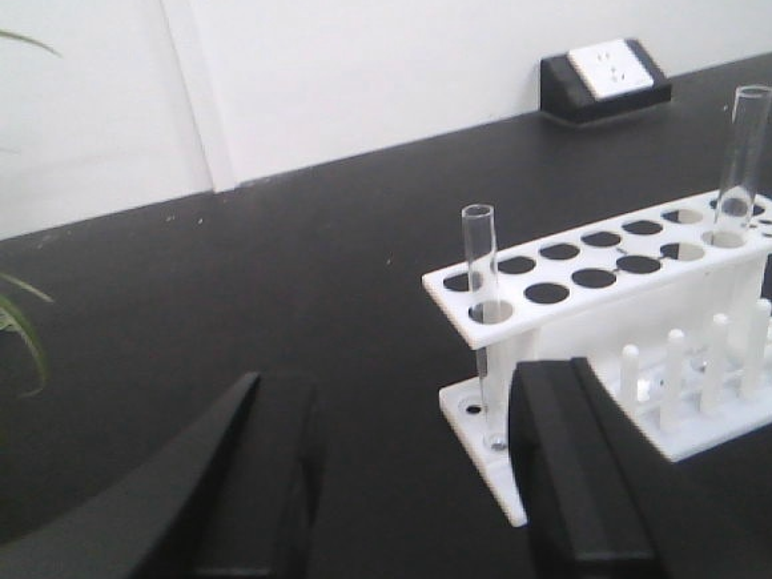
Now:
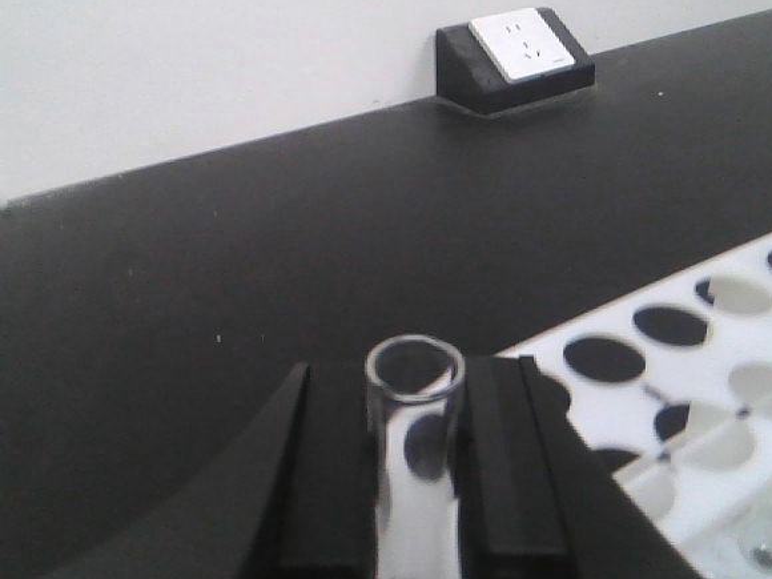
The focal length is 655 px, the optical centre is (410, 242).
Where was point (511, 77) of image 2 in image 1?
[599, 96]
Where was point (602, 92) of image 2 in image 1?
[676, 106]
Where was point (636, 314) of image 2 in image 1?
[626, 223]
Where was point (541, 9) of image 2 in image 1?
[628, 40]
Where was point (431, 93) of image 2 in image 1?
[536, 109]
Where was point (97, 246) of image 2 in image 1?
[305, 210]
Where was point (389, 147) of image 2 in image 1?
[500, 148]
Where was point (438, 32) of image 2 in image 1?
[542, 61]
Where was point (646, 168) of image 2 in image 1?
[697, 164]
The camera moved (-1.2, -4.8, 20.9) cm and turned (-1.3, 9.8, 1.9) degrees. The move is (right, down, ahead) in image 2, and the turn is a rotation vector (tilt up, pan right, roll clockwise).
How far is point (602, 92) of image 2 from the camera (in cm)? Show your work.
Match in image 1: (676, 106)
Lens distortion: small
Corrected for the turn = (676, 106) rotated by (1.3, -9.8, -1.9) degrees = (549, 91)
Parallax in x = 549 − 602 = -53 px
Pixels from centre = 549 − 410 = 139 px
Depth = (focal length × move right − pixels from centre × move ahead) / parallax = (655 × (-1.2) − 139 × 20.9) / (-53) = (-786 − 2905.1) / (-53) = -3691.1 / (-53) = 69.6 cm
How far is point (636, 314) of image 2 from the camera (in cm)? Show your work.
Match in image 1: (626, 223)
Lens distortion: small
Corrected for the turn = (626, 223) rotated by (1.3, -9.8, -1.9) degrees = (507, 204)
Parallax in x = 507 − 636 = -129 px
Pixels from centre = 507 − 410 = 97 px
Depth = (focal length × move right − pixels from centre × move ahead) / parallax = (655 × (-1.2) − 97 × 20.9) / (-129) = (-786 − 2027.3) / (-129) = -2813.3 / (-129) = 21.8 cm
